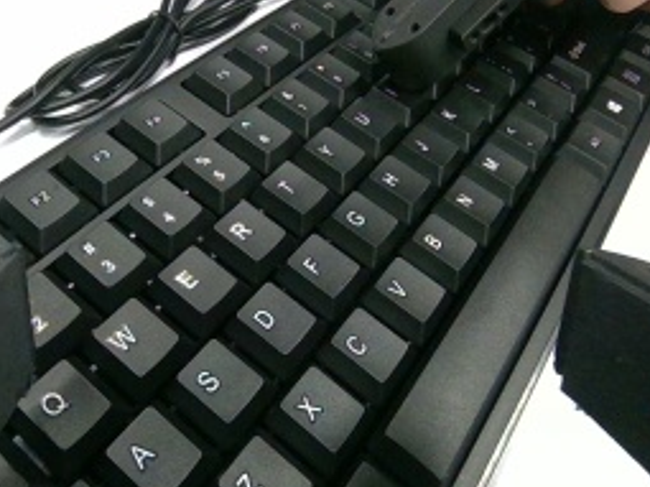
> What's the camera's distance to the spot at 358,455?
About 5 inches.
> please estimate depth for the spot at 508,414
About 5 inches.
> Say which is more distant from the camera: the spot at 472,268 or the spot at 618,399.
The spot at 472,268.
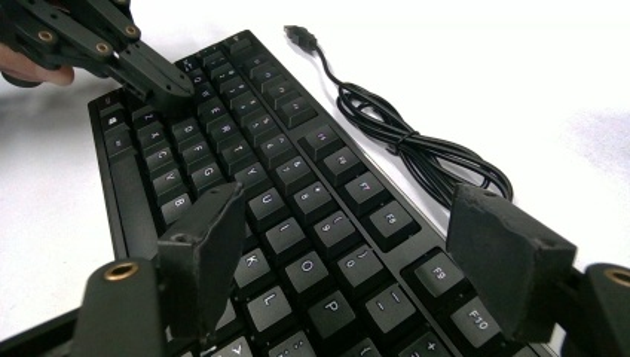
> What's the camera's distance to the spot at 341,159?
About 6 inches.
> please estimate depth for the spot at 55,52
About 6 inches.
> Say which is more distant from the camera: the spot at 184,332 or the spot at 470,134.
The spot at 470,134.
